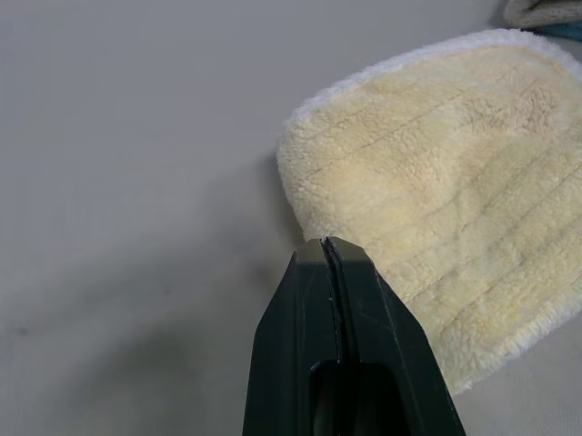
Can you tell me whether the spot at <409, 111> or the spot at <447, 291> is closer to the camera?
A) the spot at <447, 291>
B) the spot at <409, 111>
A
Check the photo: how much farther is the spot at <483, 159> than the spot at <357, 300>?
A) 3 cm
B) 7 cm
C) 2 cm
B
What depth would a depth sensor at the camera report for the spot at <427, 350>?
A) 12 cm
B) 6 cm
B
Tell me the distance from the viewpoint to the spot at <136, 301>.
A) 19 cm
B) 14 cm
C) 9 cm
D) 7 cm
B
